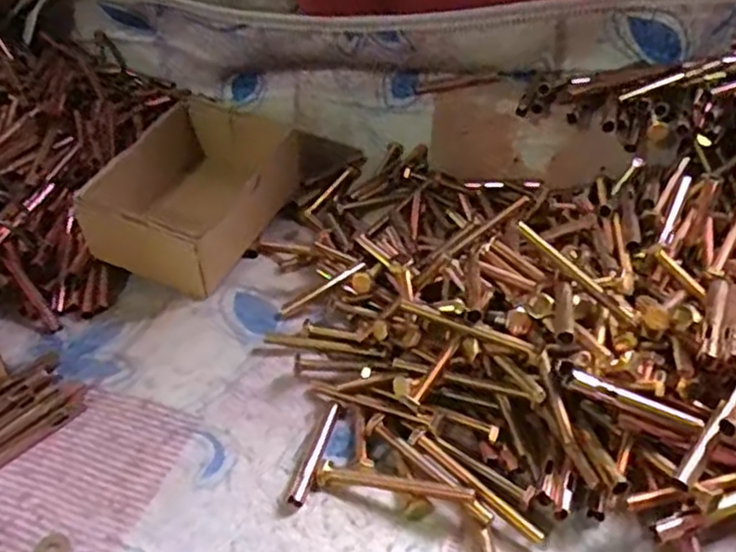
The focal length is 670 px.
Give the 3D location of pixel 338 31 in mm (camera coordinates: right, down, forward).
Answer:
(-30, -249, 678)

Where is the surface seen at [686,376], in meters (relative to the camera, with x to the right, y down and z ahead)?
(0.202, 0.064, 0.425)

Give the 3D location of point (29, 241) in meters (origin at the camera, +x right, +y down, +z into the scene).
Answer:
(-0.318, -0.032, 0.627)

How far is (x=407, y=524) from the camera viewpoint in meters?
0.425

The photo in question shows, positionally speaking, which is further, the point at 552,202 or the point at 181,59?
the point at 181,59

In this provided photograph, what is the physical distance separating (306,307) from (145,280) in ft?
0.593

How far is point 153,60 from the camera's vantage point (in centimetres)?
92.2

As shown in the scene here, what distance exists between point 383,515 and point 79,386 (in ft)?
0.847

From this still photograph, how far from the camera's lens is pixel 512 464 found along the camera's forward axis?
448 mm

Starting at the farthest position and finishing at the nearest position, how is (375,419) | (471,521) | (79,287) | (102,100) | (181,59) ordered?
(181,59), (102,100), (79,287), (375,419), (471,521)

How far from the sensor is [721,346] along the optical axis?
412mm

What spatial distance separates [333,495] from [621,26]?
1.618 feet

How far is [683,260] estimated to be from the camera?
20.77 inches

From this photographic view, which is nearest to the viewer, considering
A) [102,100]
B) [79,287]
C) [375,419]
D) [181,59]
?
[375,419]

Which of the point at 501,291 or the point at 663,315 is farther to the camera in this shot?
the point at 501,291

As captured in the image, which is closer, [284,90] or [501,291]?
[501,291]

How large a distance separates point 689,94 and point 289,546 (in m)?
0.504

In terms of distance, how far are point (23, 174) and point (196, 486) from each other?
393 mm

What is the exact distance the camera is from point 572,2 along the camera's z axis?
2.016ft

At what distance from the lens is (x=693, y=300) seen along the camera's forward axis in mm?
486

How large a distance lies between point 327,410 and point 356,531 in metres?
0.096

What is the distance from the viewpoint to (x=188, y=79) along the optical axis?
34.31 inches

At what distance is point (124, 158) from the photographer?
62.1cm
